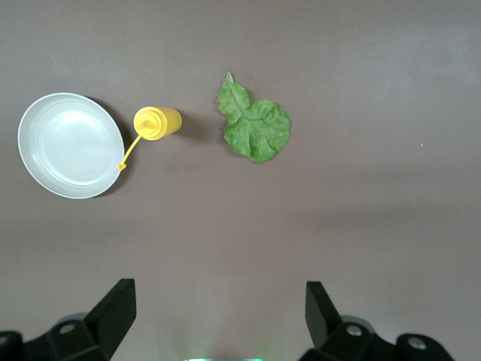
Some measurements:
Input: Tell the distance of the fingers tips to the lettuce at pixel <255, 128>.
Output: Roughly 0.410 metres.
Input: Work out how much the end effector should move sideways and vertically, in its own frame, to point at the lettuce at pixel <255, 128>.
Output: Right: 0.039 metres, then up: 0.114 metres.
